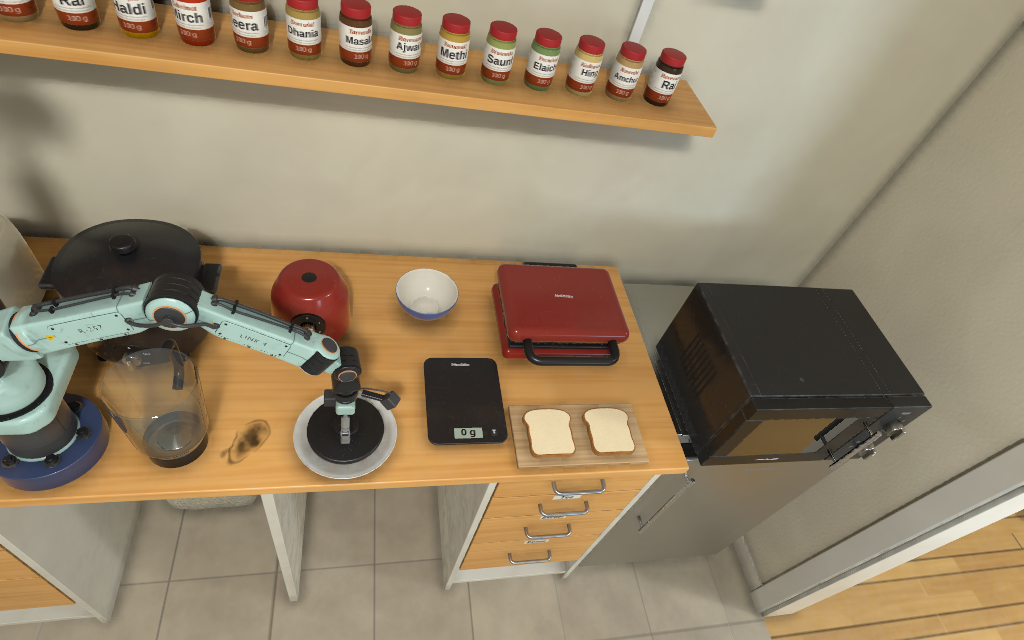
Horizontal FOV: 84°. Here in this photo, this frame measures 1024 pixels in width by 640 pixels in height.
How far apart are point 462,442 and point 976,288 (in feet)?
4.11

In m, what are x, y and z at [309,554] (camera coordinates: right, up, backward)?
(-0.653, -0.756, -1.852)

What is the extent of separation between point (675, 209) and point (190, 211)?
121.4 cm

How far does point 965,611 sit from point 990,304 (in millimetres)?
1603

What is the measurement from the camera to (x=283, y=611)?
1735 millimetres

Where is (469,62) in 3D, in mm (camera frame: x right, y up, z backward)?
(-81, 488, -1089)

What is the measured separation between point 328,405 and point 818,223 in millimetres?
1457

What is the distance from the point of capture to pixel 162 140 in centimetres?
119.4

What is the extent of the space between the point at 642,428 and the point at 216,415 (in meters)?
0.91

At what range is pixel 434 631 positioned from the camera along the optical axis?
70.34 inches

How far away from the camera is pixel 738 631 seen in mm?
1985

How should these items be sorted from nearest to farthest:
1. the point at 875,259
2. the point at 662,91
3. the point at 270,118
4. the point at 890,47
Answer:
the point at 662,91, the point at 270,118, the point at 890,47, the point at 875,259

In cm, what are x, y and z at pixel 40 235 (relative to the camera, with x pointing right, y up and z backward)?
(-109.2, 19.6, -133.0)

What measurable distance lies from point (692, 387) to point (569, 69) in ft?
2.56

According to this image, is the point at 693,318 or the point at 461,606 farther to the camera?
the point at 461,606

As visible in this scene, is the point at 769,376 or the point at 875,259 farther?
the point at 875,259

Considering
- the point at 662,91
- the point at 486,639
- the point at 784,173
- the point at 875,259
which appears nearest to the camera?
the point at 662,91

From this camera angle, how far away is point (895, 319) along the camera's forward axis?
1.56m

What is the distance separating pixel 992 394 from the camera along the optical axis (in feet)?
4.31

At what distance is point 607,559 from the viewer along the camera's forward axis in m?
1.94

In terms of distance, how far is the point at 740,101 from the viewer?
1325 millimetres

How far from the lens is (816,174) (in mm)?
1534
